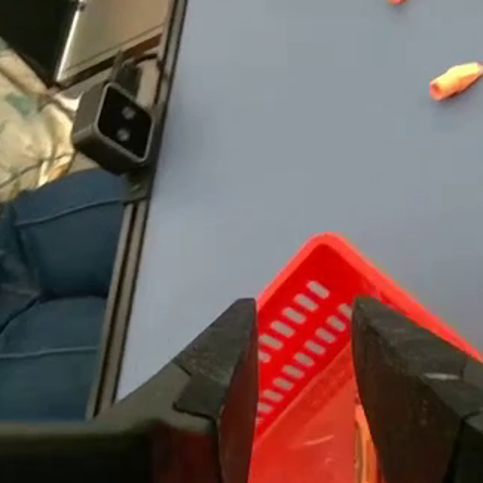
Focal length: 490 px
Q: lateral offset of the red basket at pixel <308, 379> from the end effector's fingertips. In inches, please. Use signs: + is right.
+0.4
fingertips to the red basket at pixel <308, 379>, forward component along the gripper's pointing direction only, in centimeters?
8.3
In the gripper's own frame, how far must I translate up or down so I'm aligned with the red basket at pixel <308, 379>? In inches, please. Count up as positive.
-3.1
